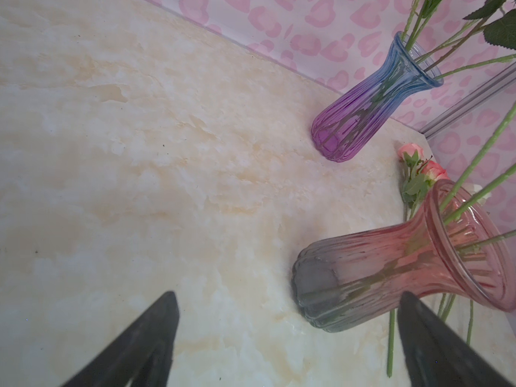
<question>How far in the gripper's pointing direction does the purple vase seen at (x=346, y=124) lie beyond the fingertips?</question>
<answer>37.1 cm.</answer>
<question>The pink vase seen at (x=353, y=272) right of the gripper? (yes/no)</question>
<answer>Yes.</answer>
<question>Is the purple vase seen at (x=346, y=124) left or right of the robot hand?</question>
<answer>Right.</answer>
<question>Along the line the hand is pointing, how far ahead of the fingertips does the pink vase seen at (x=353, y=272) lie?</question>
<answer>12.6 cm.</answer>
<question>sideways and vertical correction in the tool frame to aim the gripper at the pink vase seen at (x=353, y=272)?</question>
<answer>Right: 7.4 cm / down: 12.8 cm.</answer>
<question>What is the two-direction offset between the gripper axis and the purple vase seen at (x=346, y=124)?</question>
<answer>Right: 11.4 cm / down: 5.8 cm.</answer>
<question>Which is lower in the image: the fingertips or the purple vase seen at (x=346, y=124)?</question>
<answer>The fingertips.</answer>
